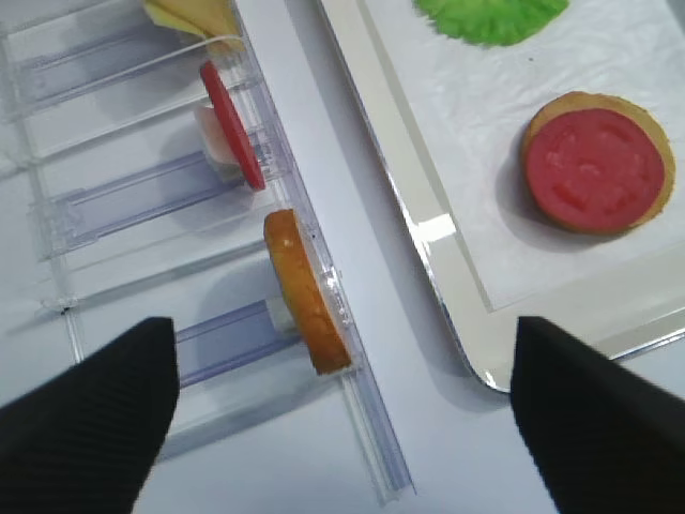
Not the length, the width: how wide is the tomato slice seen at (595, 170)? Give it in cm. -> 7.9 cm.
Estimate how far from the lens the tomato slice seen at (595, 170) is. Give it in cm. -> 33.0 cm.
